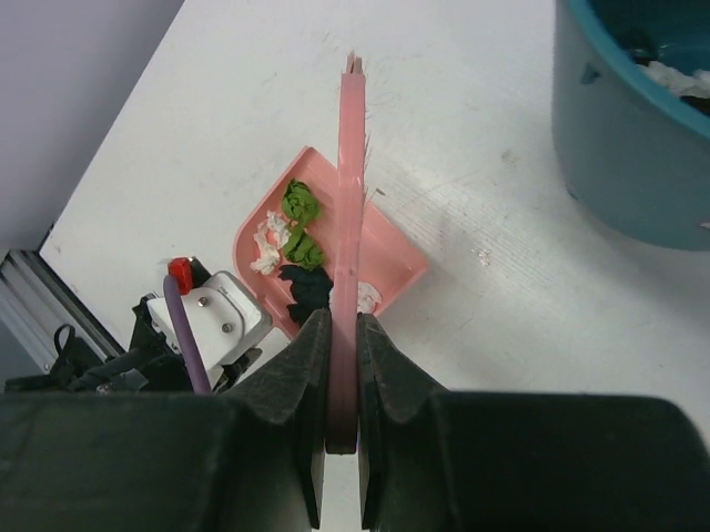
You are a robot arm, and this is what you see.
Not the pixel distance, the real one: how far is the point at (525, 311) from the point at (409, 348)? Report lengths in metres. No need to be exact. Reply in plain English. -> Roughly 0.11 meters in a straight line.
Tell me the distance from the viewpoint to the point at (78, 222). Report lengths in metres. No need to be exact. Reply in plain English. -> About 0.61 meters from the camera.
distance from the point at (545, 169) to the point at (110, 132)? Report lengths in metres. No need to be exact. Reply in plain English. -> It comes to 0.56 meters.
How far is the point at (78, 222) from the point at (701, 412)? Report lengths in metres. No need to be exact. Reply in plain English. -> Close to 0.74 meters.
